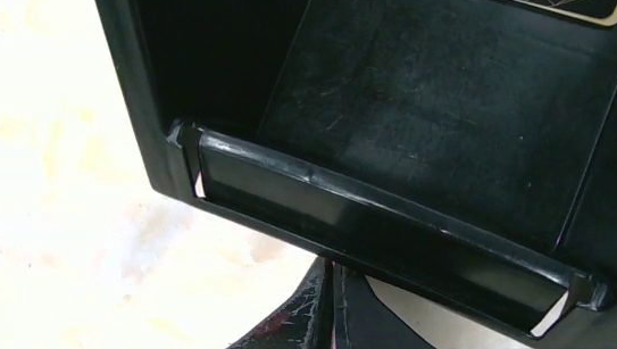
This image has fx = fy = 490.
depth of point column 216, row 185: 12.4 cm.
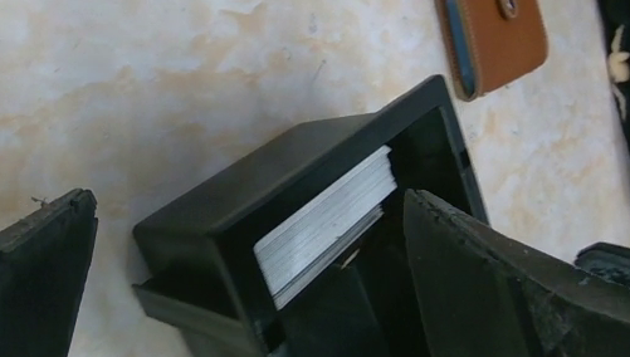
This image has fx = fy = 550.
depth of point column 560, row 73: 47.5 cm.
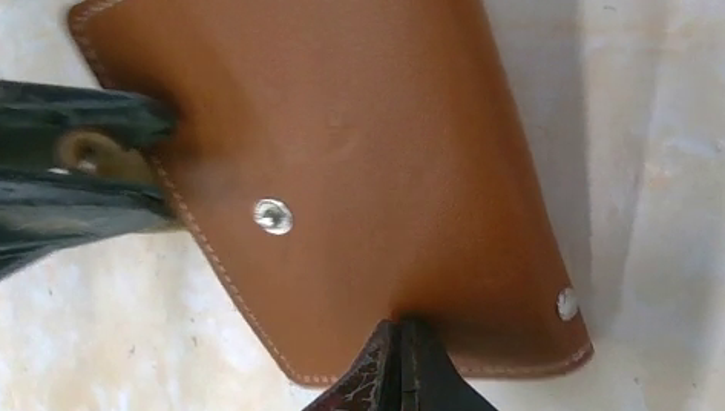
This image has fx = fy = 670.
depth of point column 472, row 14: 11.9 cm.
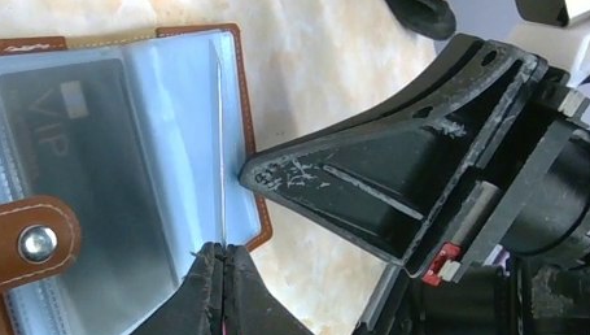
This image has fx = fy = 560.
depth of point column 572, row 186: 24.9 cm.
